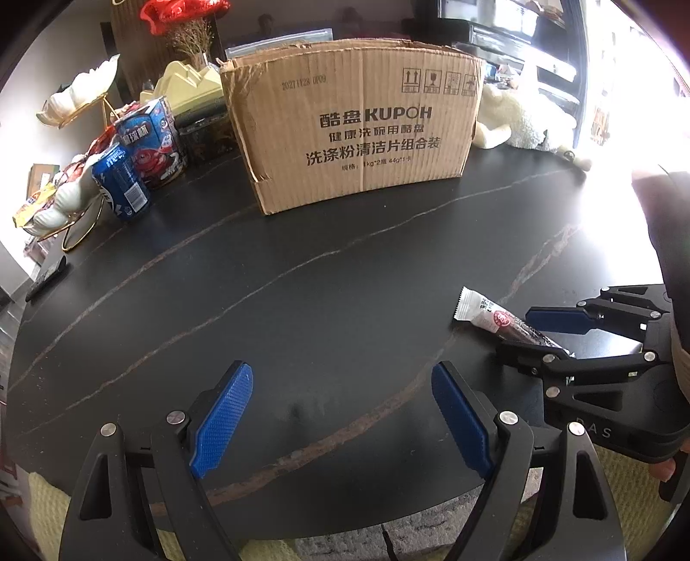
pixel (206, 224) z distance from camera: 10 in
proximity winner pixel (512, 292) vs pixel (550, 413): pixel (550, 413)
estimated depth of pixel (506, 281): 8 in
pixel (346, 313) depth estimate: 7 in
